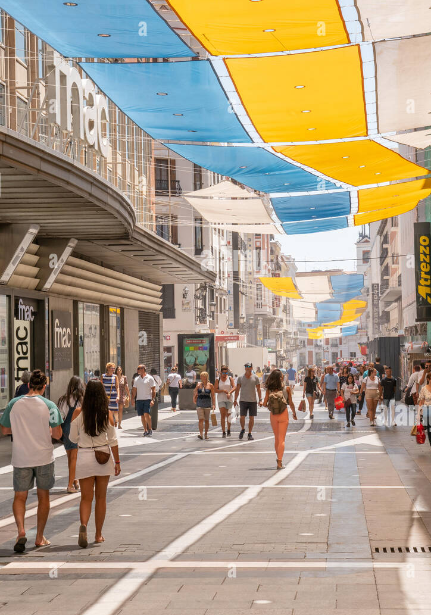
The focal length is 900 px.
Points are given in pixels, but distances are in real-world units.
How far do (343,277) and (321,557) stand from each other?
4243 centimetres

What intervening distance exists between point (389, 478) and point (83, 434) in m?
6.13

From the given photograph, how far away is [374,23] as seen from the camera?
36.2 ft

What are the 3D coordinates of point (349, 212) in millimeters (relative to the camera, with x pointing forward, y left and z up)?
(22317, -3342, 2367)

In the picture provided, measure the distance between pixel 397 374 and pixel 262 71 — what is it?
92.5 feet

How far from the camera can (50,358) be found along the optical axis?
24.2 metres

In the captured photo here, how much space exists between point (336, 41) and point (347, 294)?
46.6 m

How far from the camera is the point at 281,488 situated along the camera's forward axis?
12.5 meters

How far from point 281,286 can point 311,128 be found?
28000 mm

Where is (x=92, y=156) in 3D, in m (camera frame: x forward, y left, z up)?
(26.19, 3.59, 4.40)

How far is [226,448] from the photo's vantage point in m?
19.1

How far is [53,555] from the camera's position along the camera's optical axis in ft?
27.7

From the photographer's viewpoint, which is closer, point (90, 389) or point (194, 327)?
point (90, 389)

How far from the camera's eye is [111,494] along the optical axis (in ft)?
41.1

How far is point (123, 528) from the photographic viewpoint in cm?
974

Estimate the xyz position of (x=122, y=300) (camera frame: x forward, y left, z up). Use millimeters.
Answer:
(32824, 3380, 263)

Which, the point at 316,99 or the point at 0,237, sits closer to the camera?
the point at 316,99

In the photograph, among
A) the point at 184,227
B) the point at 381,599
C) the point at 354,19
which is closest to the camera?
the point at 381,599

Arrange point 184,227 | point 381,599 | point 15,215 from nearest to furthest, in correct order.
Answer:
point 381,599 → point 15,215 → point 184,227

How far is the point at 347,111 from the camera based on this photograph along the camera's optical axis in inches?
568

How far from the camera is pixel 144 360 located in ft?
125

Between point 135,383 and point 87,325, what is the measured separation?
6.92 metres

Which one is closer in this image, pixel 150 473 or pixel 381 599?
pixel 381 599
